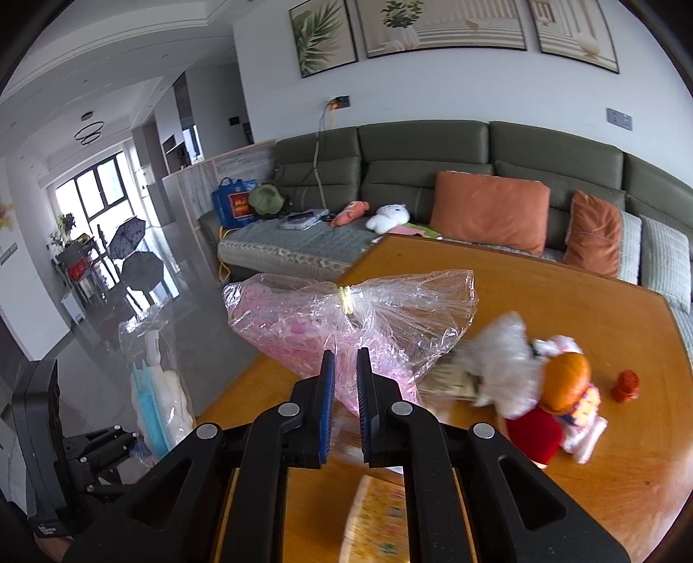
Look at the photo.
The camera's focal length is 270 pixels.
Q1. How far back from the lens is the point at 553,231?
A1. 35.2 inches

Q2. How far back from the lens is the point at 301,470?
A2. 8.9 inches

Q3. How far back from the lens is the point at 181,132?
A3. 103.4 inches

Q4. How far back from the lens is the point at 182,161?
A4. 130.7 inches

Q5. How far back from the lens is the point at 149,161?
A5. 138.6 inches

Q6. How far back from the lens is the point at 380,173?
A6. 54.8 inches

